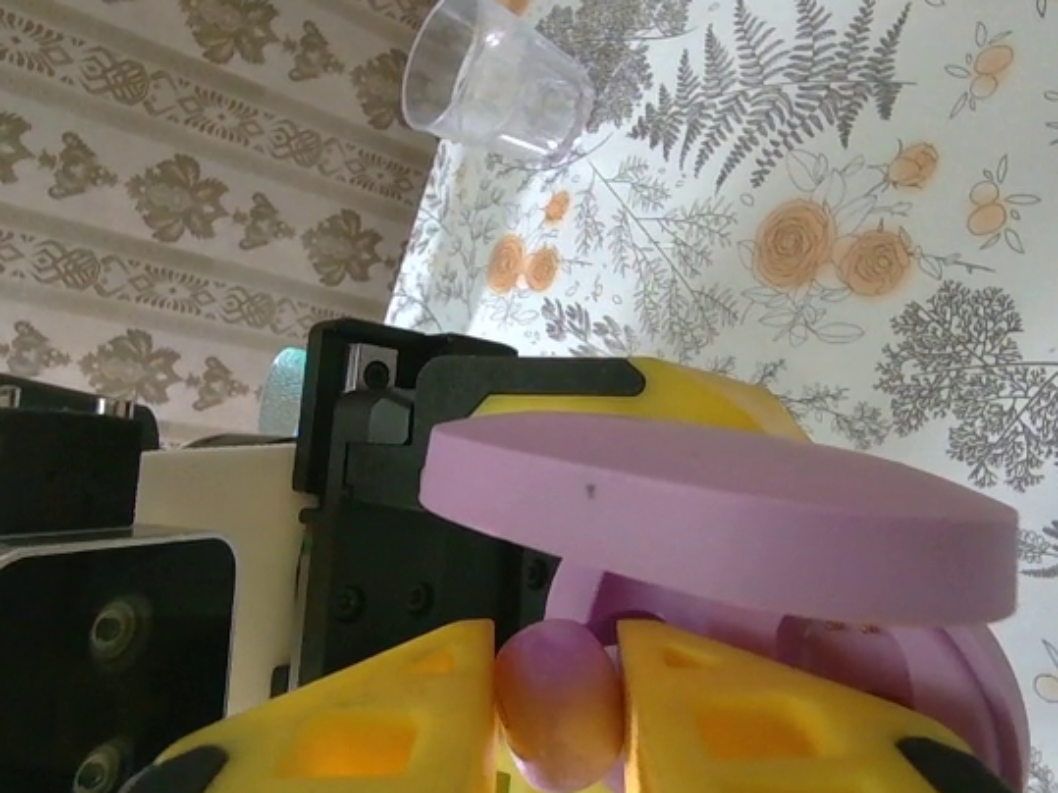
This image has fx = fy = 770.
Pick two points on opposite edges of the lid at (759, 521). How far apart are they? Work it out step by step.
Physical size ~ 5.3 cm
Opposite edges: (426, 464), (1016, 566)
Size in pixels = sqrt((1016 - 426)**2 + (566 - 464)**2) = 599 px
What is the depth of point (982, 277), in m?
0.270
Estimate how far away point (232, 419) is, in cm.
65.9
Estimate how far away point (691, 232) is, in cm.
38.1
